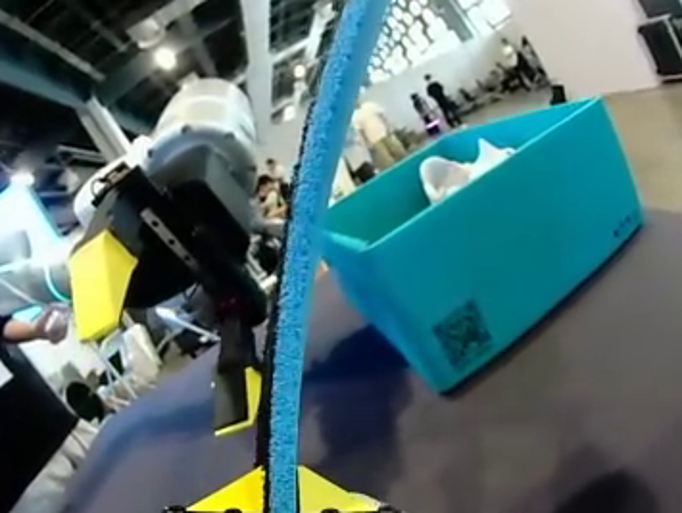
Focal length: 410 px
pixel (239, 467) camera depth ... 371 mm
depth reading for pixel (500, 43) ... 6160 mm
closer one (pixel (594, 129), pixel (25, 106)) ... pixel (594, 129)
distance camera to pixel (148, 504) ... 377 mm
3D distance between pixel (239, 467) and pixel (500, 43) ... 7718 mm
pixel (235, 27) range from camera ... 6375 mm
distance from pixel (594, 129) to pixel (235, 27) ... 7586 mm
